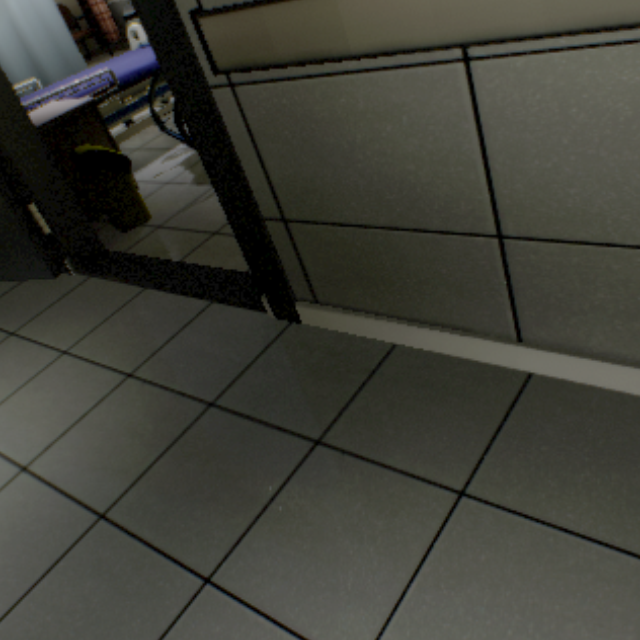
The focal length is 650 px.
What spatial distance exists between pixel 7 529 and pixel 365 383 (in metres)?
1.24

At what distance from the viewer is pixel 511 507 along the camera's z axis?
163 cm

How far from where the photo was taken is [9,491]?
91.6 inches

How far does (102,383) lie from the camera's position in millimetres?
2684

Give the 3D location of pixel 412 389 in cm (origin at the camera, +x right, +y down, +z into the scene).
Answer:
(30, 22, 208)

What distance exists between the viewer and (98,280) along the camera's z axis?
138 inches

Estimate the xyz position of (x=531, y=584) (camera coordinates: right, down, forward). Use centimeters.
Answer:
(48, 59, 147)

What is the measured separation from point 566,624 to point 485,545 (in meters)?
0.25

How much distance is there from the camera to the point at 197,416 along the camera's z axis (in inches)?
91.5

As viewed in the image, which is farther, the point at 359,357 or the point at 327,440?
the point at 359,357

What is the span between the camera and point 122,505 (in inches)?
82.3

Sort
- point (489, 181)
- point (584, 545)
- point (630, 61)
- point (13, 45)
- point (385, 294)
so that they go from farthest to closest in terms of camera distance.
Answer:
1. point (13, 45)
2. point (385, 294)
3. point (489, 181)
4. point (584, 545)
5. point (630, 61)

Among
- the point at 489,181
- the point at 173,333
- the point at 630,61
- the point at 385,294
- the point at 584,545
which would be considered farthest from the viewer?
the point at 173,333

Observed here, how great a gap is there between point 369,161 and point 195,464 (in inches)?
43.6

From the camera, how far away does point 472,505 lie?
1.68 m

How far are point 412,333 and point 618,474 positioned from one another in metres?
0.81

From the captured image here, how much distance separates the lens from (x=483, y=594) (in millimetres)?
1487

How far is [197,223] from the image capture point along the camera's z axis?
3.70 m

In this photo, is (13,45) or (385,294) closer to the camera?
(385,294)

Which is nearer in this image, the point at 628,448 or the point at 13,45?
the point at 628,448

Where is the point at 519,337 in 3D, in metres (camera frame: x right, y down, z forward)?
(0.61, 0.05, 1.94)

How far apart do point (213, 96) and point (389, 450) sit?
48.8 inches

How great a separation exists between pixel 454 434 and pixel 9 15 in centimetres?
554
